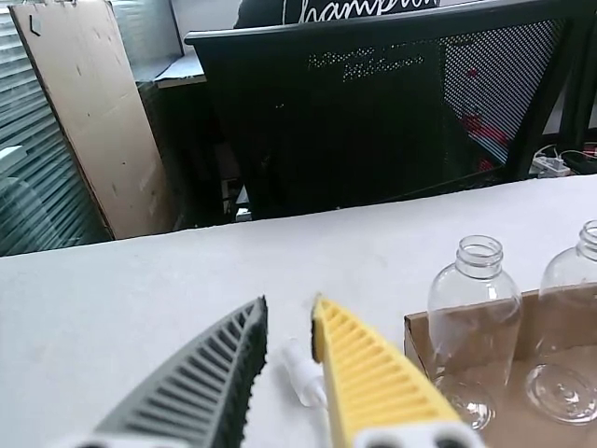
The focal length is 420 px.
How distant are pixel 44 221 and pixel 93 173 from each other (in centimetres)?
16.7

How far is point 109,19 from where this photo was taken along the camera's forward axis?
123.7 cm

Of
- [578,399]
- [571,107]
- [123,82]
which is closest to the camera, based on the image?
[578,399]

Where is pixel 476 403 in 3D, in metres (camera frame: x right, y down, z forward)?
(0.095, 0.095, 0.226)

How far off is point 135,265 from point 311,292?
0.189m

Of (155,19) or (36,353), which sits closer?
(36,353)

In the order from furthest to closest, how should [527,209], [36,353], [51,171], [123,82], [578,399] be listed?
[123,82] > [51,171] > [527,209] > [36,353] > [578,399]

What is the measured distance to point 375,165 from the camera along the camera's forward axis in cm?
63.0

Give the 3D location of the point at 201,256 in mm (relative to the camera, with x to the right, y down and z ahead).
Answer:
(-98, 31, 425)

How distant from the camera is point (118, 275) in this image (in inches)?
16.30

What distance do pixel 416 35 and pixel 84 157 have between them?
87.7 centimetres

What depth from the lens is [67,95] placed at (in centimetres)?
100.2

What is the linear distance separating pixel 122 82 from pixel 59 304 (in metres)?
1.076

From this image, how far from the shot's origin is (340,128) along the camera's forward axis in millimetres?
580

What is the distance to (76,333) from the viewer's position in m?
0.349

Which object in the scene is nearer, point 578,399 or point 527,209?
point 578,399

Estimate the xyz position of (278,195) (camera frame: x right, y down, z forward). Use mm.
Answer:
(-34, -50, 690)

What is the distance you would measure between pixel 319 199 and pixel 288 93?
191 mm

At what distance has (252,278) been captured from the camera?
1.257 ft

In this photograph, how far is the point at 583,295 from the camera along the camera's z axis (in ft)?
0.654

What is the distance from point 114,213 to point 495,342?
1.120 metres

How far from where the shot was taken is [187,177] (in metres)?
1.789

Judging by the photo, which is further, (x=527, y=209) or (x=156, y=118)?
(x=156, y=118)
